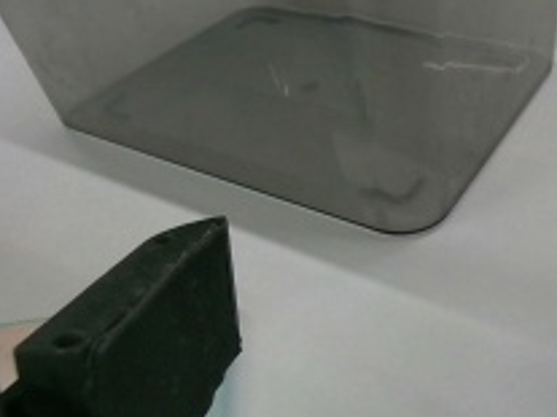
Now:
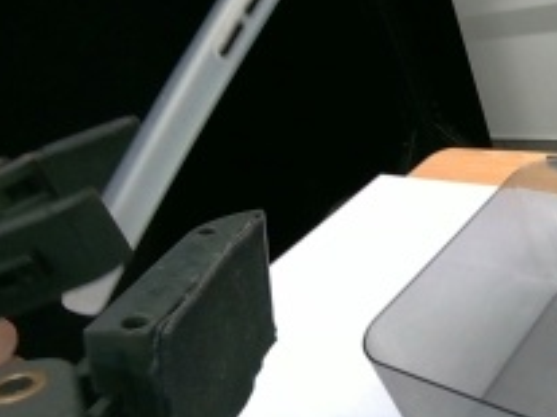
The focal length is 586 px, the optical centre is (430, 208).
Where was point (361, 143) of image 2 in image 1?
out of view
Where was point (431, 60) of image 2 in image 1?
out of view
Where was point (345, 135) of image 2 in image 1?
out of view
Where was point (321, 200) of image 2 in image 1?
hidden
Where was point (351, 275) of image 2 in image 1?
out of view
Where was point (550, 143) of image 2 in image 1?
hidden
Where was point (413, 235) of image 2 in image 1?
out of view
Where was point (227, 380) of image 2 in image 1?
on the gripper
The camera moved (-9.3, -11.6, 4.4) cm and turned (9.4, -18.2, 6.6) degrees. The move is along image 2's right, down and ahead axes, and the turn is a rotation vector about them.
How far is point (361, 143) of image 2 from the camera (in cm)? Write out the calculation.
In image 1: out of view, so can't triangulate
Depth ≈ 166.1 cm
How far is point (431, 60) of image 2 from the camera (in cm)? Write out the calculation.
In image 1: out of view, so can't triangulate
Depth ≈ 154.7 cm
